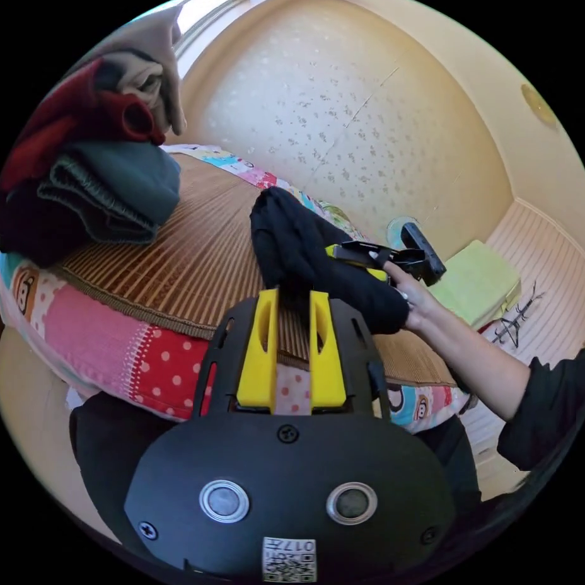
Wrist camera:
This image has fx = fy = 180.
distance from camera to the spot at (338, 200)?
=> approximately 6.3 feet
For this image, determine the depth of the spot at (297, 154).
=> approximately 5.2 feet
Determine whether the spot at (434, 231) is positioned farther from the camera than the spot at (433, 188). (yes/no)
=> yes
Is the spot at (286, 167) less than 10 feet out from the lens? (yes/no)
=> yes
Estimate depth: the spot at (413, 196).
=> approximately 6.0 feet
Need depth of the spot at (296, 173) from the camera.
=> approximately 5.6 feet
